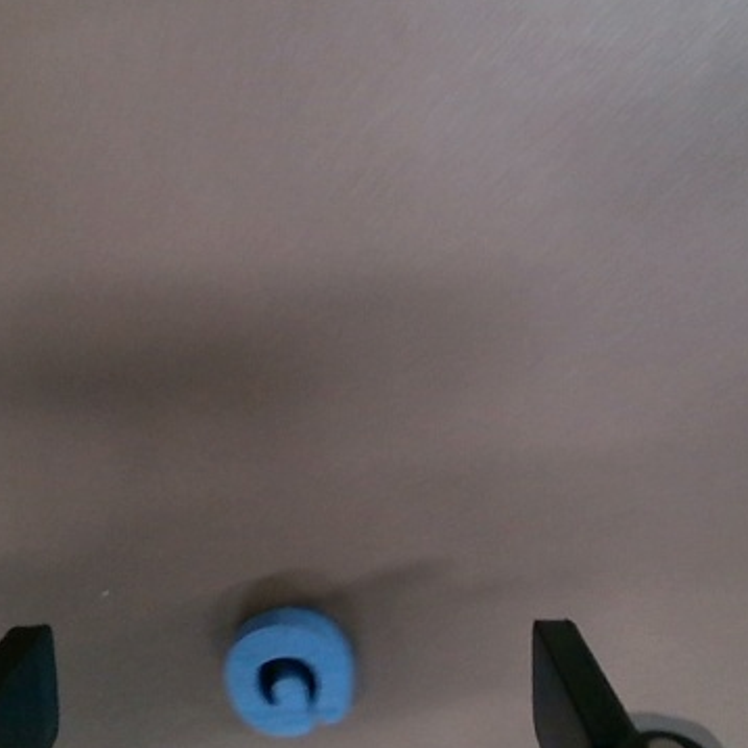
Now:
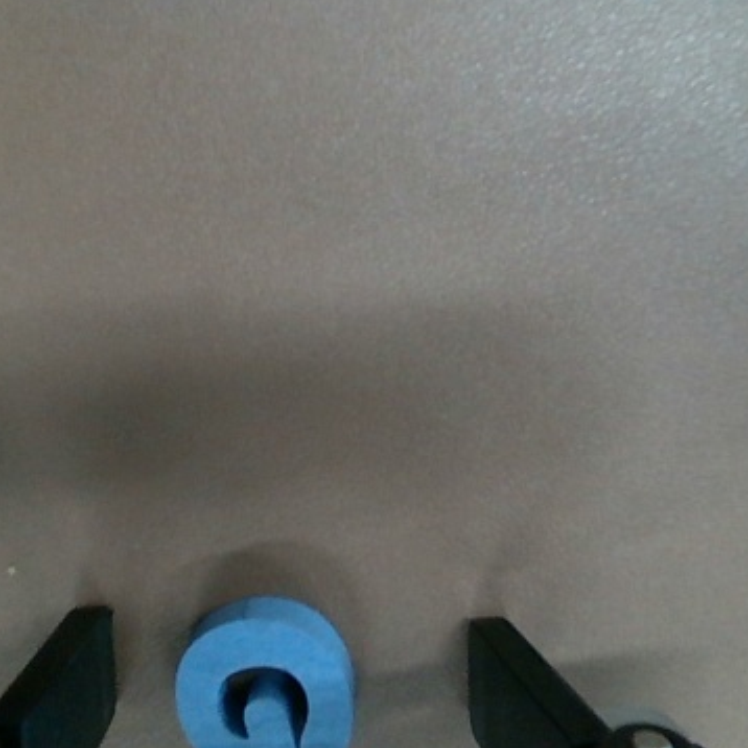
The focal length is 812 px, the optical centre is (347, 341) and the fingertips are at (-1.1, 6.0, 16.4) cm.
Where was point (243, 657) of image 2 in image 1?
[273, 651]
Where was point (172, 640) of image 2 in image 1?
[220, 637]
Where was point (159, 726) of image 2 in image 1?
[213, 697]
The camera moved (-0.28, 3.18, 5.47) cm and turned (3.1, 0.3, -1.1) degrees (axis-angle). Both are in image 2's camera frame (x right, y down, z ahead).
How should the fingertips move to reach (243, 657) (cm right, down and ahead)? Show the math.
Match in image 1: (273, 651)
Lens distortion: small
Without the rotation = (273, 651) rotated by (-3.1, -0.3, 1.1) degrees = (260, 701)
Shift in y = 701 - 657 = 44 px
Pixels from centre = 701 - 341 = 360 px
Depth = (focal length × move down - pixels from centre × move ahead) / shift = (812 × 3.18 - 360 × 5.47) / 44 = (2582.16 - 1969.2) / 44 = 612.96 / 44 = 13.9 cm
Right of the camera = (x - centre x) × depth / focal length = (243 - 347) × 13.9 / 812 = -1.8 cm
Down from the camera = (y - centre y) × depth / focal length = (657 - 341) × 13.9 / 812 = 5.4 cm
Offset = (right, down, depth) - fingertips = (-1.8, 5.4, 13.9) - (-1.1, 6.0, 16.4) = (-0.7, -0.6, -2.5) cm
Is that point where the fingertips would close? yes
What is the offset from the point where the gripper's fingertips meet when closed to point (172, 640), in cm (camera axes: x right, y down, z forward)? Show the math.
Match in image 1: (220, 637)
Lens distortion: small
Without the rotation = (220, 637) rotated by (-3.1, -0.3, 1.1) degrees = (207, 685)
Shift in y = 685 - 640 = 45 px
Pixels from centre = 685 - 341 = 344 px
Depth = (focal length × move down - pixels from centre × move ahead) / shift = (812 × 3.18 - 344 × 5.47) / 45 = (2582.16 - 1881.68) / 45 = 700.48 / 45 = 15.6 cm
Right of the camera = (x - centre x) × depth / focal length = (172 - 347) × 15.6 / 812 = -3.4 cm
Down from the camera = (y - centre y) × depth / focal length = (640 - 341) × 15.6 / 812 = 5.7 cm
Offset = (right, down, depth) - fingertips = (-3.4, 5.7, 15.6) - (-1.1, 6.0, 16.4) = (-2.3, -0.3, -0.8) cm
Is that point where the fingertips would close? maybe
